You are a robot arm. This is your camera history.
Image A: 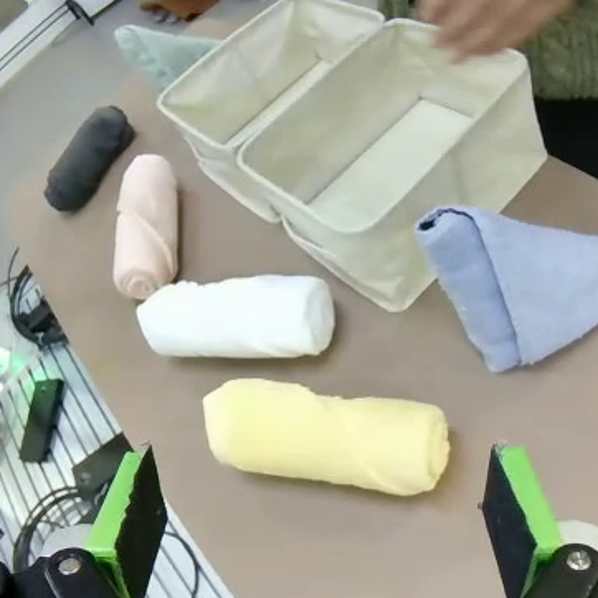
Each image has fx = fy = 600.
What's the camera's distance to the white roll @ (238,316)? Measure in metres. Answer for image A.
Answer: 0.627 metres
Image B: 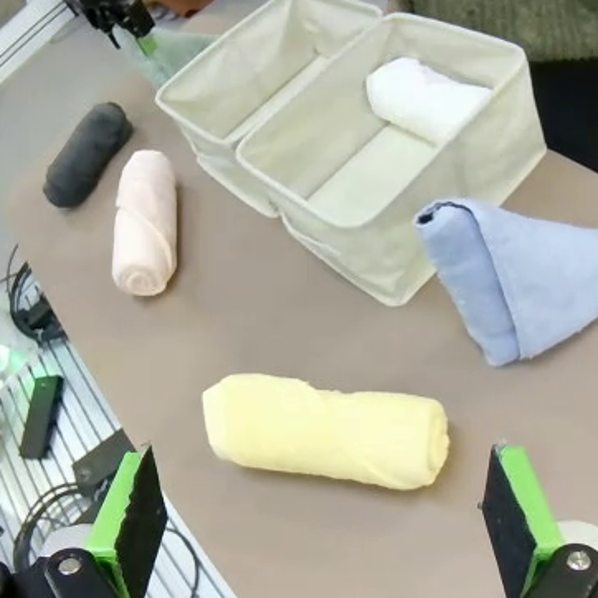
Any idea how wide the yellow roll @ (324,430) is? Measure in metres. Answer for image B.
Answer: 0.081 metres
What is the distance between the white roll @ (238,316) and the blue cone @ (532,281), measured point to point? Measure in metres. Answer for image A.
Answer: 0.302 metres
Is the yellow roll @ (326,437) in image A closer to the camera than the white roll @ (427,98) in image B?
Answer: Yes
